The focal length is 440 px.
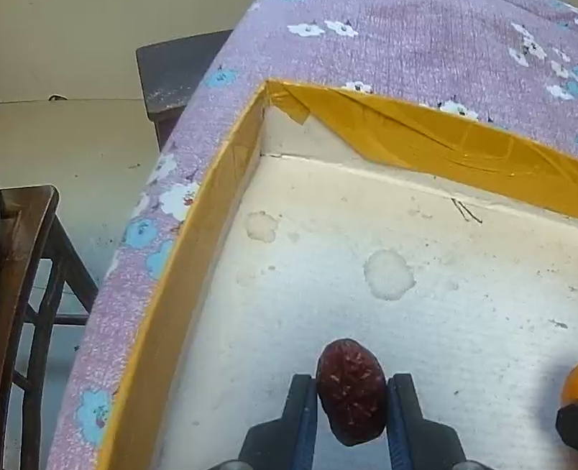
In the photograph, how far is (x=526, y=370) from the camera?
0.519 ft

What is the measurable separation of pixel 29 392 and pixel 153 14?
1136mm

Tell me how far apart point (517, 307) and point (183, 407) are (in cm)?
14.6

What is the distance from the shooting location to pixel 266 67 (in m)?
0.278

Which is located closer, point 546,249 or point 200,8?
point 546,249

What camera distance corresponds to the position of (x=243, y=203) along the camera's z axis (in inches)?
7.72

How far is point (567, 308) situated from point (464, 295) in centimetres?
5.7

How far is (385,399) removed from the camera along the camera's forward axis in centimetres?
11.4

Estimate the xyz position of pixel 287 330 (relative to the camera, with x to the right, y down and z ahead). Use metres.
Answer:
(-0.001, 0.035, 0.162)

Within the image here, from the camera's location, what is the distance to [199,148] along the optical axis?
0.749 feet

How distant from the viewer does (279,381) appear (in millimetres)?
150

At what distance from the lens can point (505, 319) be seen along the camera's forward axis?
17.2cm

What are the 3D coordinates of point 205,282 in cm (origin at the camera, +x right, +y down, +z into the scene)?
(-3.1, 1.7, 16.4)

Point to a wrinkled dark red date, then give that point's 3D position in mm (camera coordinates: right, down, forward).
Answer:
(349,391), at (16, 42, 113)

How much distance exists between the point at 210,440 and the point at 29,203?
0.560 metres

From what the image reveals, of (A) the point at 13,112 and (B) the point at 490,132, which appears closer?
(B) the point at 490,132

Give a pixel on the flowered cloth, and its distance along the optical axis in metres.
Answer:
(500,21), 0.346 metres

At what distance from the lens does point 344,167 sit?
21.5 centimetres

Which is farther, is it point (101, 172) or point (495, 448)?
point (101, 172)

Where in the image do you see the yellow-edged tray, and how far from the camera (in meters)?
(471,150), 0.195 meters
